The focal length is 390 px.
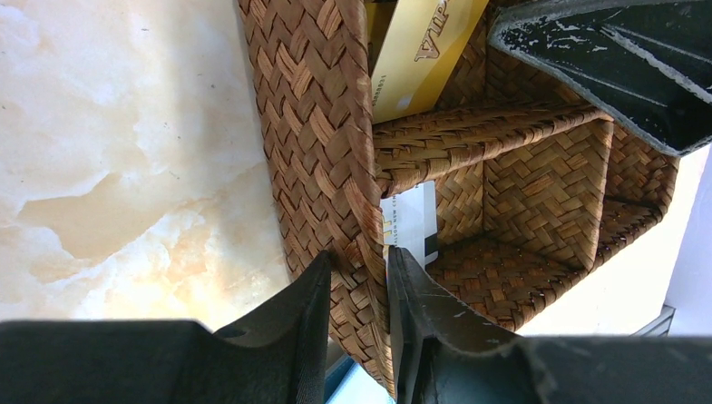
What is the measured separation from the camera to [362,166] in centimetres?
11.4

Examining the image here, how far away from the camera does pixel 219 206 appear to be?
0.170 meters

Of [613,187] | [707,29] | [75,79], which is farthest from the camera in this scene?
[613,187]

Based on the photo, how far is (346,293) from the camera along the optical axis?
147mm

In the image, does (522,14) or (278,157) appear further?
(278,157)

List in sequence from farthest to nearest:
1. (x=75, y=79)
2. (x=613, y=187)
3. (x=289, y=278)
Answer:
(x=613, y=187) > (x=289, y=278) > (x=75, y=79)

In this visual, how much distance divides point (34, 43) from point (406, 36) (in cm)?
12.7

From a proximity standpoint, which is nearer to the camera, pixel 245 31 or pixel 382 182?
pixel 382 182

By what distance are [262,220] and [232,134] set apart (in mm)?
41

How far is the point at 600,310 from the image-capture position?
0.473 m

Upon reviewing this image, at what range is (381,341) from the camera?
139 millimetres

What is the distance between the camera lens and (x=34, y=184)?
5.20 inches

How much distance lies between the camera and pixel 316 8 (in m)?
0.111

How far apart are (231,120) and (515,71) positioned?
16.4cm

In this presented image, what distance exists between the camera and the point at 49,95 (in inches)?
5.08

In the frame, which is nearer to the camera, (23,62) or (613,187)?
(23,62)

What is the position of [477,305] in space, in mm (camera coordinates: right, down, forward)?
(65, 55, 207)

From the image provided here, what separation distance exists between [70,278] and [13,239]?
2.2cm

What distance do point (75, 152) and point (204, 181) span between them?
0.146ft

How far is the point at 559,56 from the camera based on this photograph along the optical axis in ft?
0.451

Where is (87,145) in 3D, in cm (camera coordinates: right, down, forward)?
(-9.4, -2.0, 13.8)

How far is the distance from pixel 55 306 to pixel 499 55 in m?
0.249

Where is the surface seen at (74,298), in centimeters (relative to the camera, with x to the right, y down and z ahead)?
(-10.5, 3.6, 14.6)
